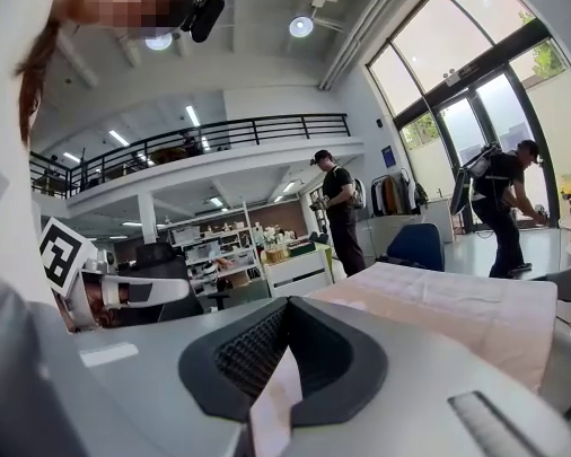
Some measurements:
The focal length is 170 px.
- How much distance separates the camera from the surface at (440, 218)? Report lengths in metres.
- 2.38 m.
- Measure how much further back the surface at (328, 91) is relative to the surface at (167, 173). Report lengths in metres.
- 1.17 m.
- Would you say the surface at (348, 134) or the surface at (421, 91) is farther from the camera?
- The surface at (348, 134).
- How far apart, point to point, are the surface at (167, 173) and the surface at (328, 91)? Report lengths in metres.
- 4.98 m.
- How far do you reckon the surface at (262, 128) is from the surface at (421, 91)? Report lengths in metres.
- 3.59 m.
